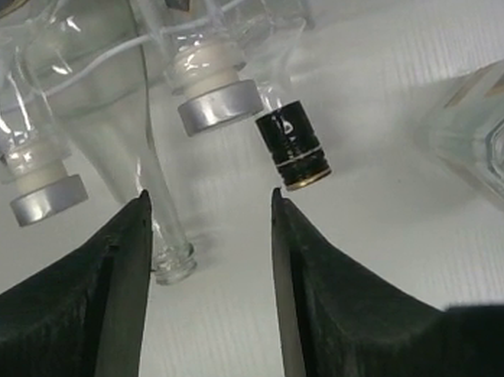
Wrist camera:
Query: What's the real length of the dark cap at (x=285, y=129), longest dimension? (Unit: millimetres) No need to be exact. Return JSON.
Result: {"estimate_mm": 45}
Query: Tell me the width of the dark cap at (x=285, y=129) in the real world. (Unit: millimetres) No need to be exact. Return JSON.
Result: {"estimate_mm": 26}
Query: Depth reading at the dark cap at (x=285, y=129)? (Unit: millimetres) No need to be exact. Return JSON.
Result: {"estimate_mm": 325}
